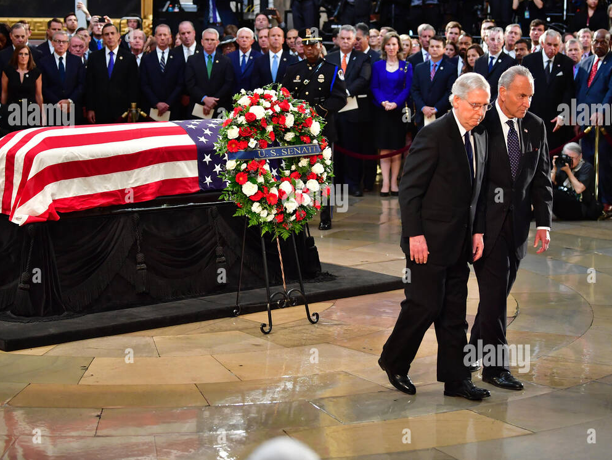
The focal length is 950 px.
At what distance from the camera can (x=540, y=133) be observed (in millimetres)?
5247

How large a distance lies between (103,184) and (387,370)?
2.69m

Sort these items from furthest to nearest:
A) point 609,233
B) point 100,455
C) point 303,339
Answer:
1. point 609,233
2. point 303,339
3. point 100,455

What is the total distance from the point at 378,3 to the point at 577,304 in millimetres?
9015

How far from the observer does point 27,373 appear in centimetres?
539

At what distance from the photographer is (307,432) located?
4.48 metres

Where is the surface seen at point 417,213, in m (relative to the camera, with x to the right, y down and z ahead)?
(0.57, -0.08, 4.85)

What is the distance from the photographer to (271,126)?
6331mm

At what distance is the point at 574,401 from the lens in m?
4.98

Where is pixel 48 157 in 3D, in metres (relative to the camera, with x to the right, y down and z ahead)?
(-1.74, -0.49, 6.46)

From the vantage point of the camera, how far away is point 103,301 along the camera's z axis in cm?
672

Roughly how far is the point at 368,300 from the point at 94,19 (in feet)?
24.4

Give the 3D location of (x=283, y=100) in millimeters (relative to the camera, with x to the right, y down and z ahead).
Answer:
(-154, -868, 6423)

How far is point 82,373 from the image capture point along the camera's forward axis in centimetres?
540

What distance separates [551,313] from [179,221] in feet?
9.26

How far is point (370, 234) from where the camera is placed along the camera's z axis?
991 centimetres

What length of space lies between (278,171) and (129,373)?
6.04ft

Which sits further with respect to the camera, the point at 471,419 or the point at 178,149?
the point at 178,149

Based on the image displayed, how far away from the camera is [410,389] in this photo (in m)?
5.09

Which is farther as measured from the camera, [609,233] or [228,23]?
[228,23]

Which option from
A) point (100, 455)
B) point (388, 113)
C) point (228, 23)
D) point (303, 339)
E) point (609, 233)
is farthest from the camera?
point (228, 23)

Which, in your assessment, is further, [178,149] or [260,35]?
[260,35]

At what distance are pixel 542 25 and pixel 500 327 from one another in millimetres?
8045
